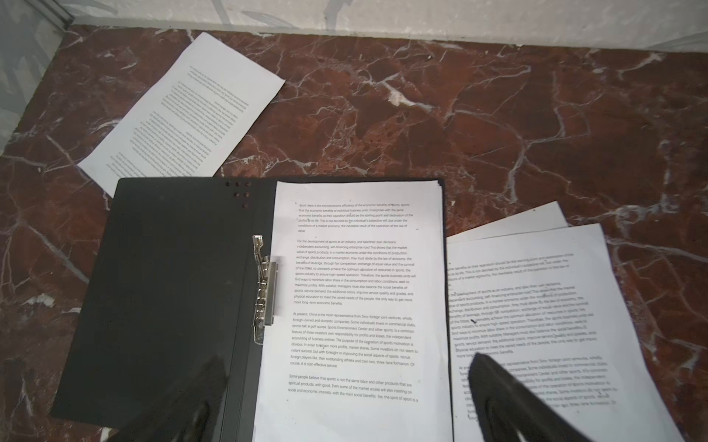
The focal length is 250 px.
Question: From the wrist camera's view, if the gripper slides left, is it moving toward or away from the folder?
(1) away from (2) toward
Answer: (2)

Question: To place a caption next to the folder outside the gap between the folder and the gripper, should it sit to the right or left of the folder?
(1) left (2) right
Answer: (1)

